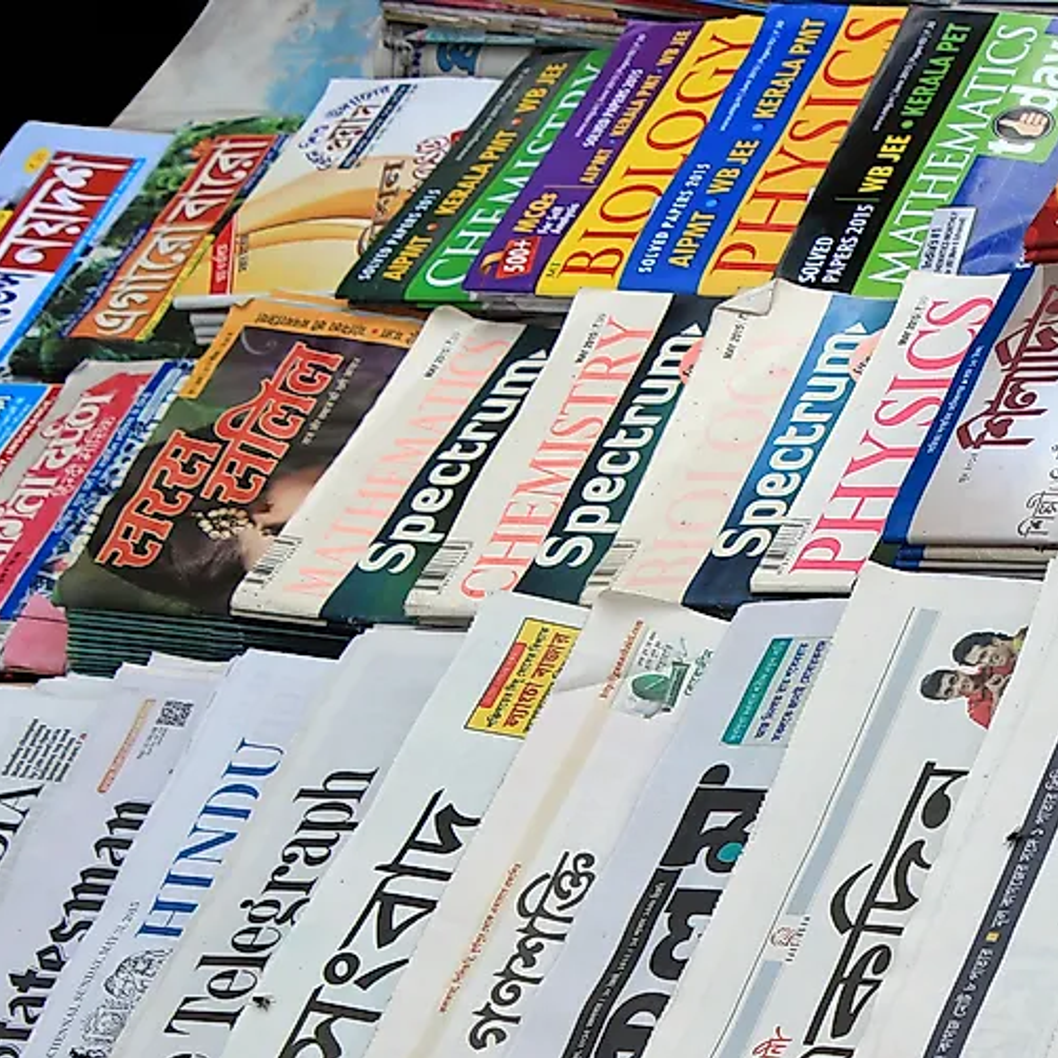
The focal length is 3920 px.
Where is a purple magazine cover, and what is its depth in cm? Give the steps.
Position in the image: (580, 157)
Edge pixels: (485, 294), (692, 20)
Size in the image = sqrt((692 - 485)^2 + (294 - 20)^2) = 343 px
Real size: about 19.0 cm
Depth = focal length * real size / size in the image = 3920 * 19.0 / 343 = 217.1 cm
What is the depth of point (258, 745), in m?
1.832
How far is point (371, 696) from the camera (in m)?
1.818
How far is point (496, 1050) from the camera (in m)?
1.620
